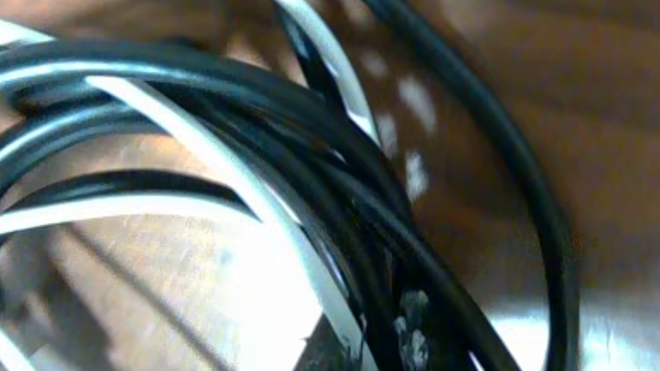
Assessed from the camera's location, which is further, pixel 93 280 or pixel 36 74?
pixel 93 280

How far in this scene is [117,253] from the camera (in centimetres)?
12.8

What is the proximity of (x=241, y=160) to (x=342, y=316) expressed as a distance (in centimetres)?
2.8

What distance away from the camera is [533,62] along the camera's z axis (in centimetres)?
8.1

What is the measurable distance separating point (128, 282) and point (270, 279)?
0.123 feet

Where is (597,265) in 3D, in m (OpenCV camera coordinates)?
(0.043, 0.013, 0.087)

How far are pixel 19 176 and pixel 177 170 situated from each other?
0.105 feet

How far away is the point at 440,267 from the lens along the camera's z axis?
0.084m

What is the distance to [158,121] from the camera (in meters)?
0.089

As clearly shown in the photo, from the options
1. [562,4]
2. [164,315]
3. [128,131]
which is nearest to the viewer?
[562,4]

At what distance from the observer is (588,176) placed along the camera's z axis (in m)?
0.083

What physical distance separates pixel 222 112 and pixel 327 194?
0.80 inches

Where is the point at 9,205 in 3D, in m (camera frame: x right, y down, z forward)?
(-0.066, 0.004, 0.120)

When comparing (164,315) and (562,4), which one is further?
(164,315)

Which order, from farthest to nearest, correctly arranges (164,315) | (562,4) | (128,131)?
(164,315) → (128,131) → (562,4)

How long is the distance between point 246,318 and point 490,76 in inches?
2.79

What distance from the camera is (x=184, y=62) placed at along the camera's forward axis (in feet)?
0.268

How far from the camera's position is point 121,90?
0.088 meters

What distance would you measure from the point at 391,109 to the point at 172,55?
3.5 centimetres

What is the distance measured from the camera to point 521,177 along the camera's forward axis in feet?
0.279

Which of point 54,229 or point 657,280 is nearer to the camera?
point 657,280

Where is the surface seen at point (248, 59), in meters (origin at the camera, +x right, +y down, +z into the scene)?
(-0.014, -0.023, 0.100)

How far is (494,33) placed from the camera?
0.267 ft
